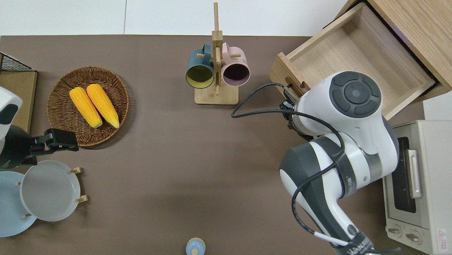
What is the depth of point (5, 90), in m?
0.35
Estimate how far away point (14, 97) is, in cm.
34.7
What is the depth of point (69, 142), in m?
0.46
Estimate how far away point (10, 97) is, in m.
0.34
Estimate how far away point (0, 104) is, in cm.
33.7
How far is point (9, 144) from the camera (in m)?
0.37
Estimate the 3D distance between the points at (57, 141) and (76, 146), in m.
0.08
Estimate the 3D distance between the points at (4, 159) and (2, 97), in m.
0.10
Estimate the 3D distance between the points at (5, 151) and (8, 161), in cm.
2.3
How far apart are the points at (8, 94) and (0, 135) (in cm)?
5.8
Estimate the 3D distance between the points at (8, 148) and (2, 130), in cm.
3.7
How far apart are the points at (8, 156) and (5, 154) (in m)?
0.006
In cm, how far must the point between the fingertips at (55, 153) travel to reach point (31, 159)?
4.4
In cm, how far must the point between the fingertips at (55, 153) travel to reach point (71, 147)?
5.6
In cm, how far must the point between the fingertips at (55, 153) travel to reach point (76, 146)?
5.7
